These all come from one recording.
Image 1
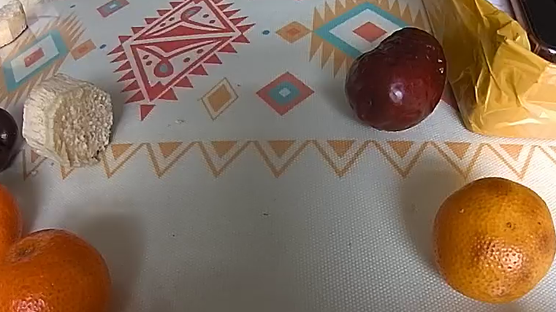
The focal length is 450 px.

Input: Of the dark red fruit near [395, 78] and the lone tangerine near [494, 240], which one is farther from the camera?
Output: the dark red fruit
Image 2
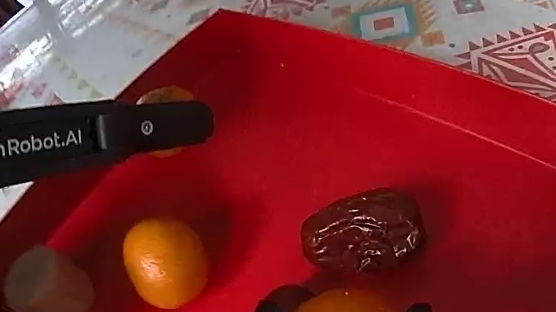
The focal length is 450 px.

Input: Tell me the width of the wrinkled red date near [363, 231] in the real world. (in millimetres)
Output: approx. 28mm
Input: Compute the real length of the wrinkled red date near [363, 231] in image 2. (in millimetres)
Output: approx. 43mm
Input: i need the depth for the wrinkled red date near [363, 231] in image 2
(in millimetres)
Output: approx. 152mm
